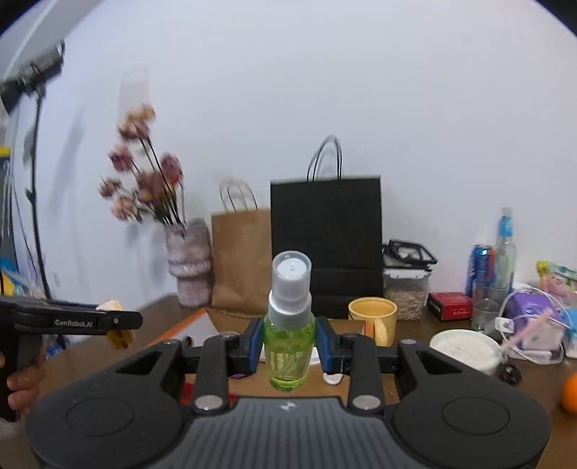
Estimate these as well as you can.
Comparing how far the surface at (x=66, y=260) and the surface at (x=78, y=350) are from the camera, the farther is the surface at (x=66, y=260).
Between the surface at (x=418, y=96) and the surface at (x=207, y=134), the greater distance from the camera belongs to the surface at (x=207, y=134).
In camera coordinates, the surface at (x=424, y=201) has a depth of 60.2 cm.
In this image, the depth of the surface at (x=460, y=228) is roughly 58.5 cm.
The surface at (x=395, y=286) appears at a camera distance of 57.2 cm.
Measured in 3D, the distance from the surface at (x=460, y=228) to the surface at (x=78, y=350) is 99.9 cm.
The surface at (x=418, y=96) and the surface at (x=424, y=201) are 27.9 cm apart.
